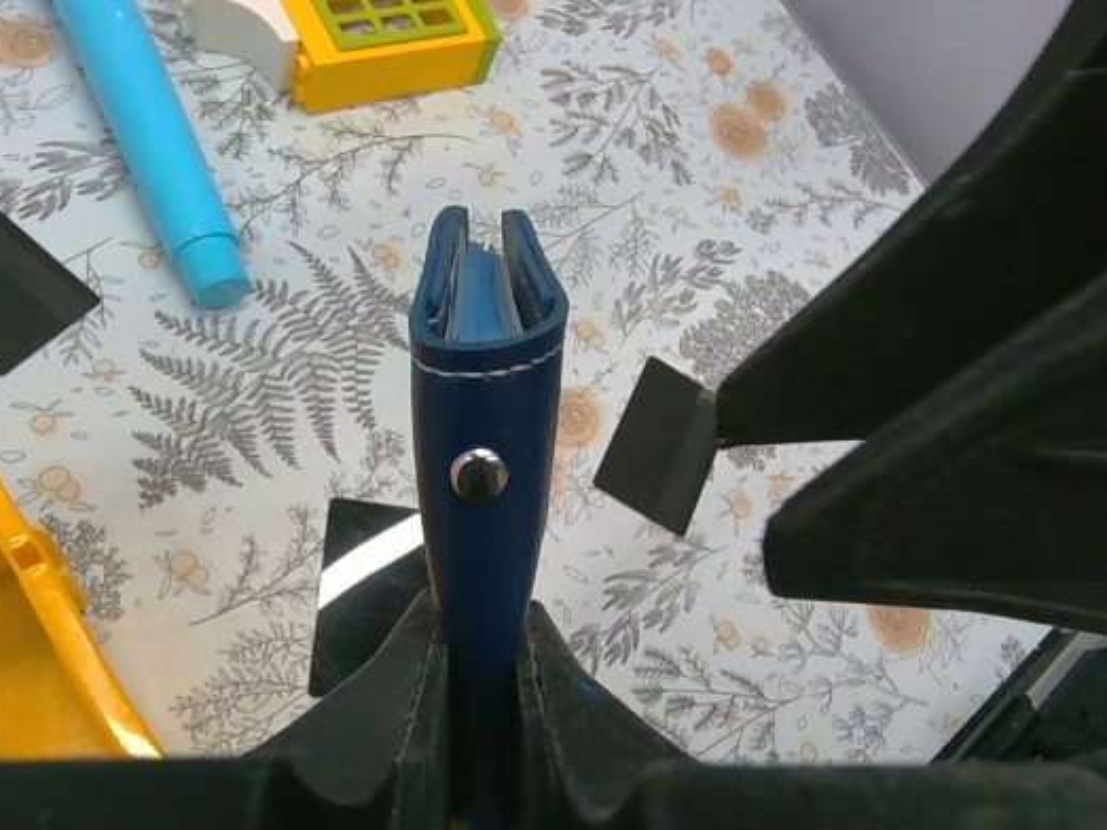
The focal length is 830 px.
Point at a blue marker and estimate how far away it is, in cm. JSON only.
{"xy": [113, 43], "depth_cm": 35.5}
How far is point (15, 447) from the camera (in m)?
0.325
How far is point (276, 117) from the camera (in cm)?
40.8
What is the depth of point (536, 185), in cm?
44.6
